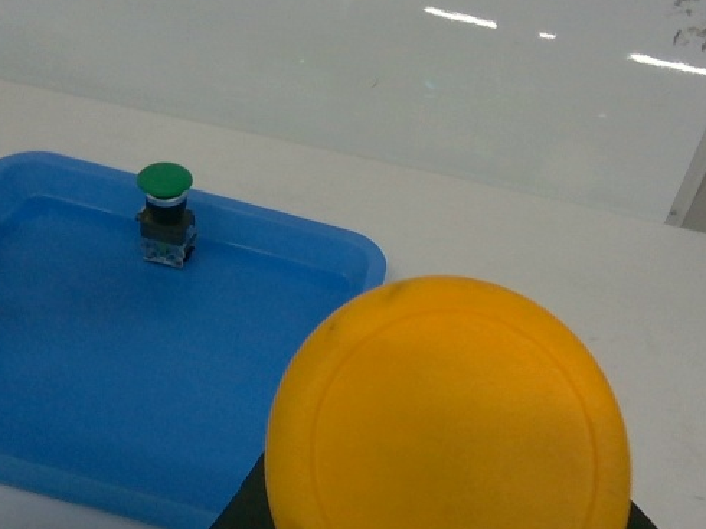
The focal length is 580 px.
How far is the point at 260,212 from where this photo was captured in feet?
1.532

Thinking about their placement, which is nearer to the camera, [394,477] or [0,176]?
[394,477]

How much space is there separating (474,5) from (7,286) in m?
0.479

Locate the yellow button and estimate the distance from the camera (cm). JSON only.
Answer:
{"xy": [448, 440], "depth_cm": 6.3}

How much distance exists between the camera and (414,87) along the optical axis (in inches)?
23.77

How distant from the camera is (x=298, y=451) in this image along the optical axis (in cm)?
6.3

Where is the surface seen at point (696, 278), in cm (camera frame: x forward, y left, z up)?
(56.2, -33.7, -1.4)

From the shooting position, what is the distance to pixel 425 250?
1.701 feet

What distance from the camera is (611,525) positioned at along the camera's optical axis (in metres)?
0.063

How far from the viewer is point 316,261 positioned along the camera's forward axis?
18.42 inches

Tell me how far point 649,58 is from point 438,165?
235 mm

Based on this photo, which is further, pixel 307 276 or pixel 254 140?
pixel 254 140

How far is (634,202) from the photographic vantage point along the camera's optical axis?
0.638 meters

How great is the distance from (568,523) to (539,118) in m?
0.600

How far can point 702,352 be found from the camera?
484mm

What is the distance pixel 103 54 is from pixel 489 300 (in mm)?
659

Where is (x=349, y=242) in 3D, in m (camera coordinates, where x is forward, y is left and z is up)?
(0.457, 0.003, 0.016)

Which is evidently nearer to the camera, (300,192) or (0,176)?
(0,176)
